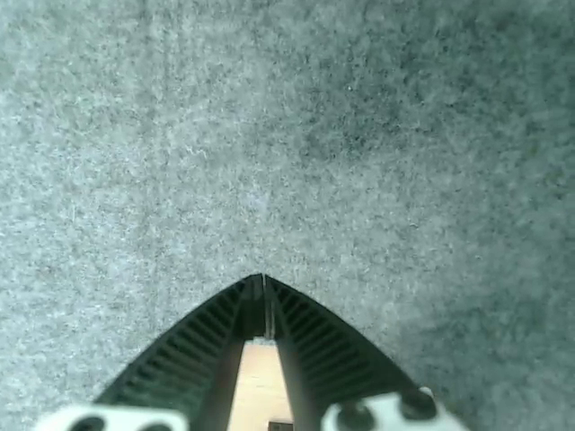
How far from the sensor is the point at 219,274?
0.189 m

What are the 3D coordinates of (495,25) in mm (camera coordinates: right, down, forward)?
(78, -72, 152)

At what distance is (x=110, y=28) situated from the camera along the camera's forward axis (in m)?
0.152

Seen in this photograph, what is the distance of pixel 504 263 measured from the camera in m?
0.189

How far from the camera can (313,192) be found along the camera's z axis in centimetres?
17.6

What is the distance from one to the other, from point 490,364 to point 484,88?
13.4 cm

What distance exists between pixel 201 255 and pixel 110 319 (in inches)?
2.36

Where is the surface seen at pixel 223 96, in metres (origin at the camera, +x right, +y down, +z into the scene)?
(-0.025, -0.048, 0.161)

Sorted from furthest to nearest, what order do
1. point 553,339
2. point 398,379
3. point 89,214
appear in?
point 553,339, point 89,214, point 398,379

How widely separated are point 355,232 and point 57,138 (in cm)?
13.2

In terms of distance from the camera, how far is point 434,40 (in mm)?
154

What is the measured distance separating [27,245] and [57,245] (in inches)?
0.55

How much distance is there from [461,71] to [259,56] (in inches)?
3.10

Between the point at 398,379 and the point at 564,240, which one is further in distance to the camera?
the point at 564,240

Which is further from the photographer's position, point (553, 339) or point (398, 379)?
point (553, 339)

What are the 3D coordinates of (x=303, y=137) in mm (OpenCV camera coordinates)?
(7, -33, 167)

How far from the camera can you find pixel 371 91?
0.528 ft

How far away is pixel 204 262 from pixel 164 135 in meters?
0.060

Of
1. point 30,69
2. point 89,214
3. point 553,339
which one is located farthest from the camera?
point 553,339

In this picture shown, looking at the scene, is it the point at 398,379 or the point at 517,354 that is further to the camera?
the point at 517,354

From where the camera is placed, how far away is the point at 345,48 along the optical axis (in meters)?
0.155

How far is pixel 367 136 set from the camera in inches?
6.60

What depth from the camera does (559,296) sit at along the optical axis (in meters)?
0.195
